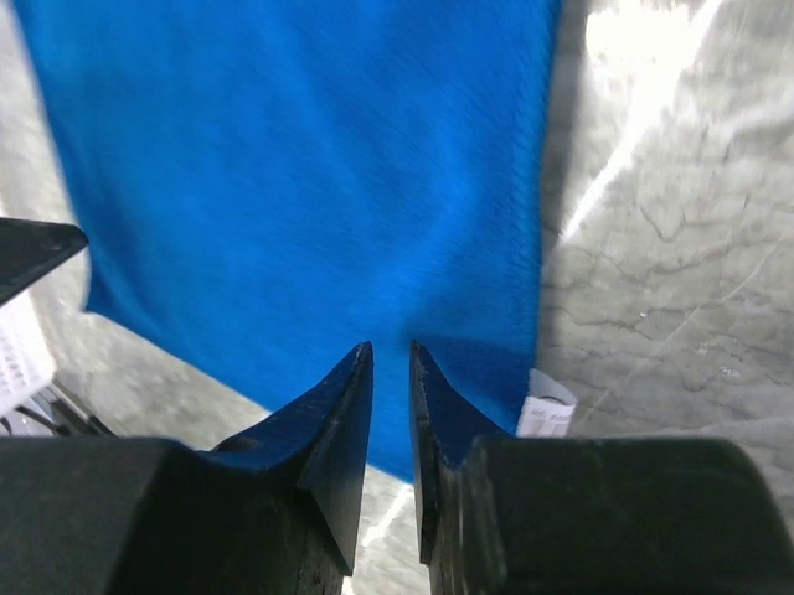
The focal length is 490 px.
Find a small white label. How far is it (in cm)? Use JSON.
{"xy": [550, 403], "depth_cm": 14.2}
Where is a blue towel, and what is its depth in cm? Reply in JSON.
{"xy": [302, 176], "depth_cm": 17.3}
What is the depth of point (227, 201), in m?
0.207
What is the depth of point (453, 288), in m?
0.148
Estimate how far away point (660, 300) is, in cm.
11.6
